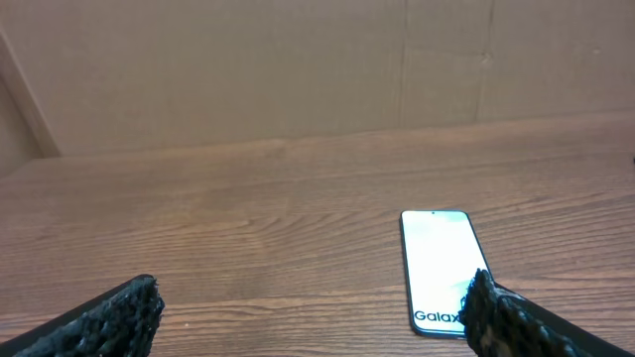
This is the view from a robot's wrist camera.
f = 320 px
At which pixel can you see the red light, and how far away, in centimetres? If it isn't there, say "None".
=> None
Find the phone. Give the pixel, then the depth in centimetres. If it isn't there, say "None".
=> <442, 266>, 30.0 cm
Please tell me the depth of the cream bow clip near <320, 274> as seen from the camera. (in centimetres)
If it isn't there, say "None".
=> None
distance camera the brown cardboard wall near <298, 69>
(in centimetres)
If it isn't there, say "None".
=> 52.9 cm
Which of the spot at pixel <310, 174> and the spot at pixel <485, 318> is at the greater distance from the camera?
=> the spot at pixel <310, 174>
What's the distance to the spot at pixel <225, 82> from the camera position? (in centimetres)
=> 53.1 cm
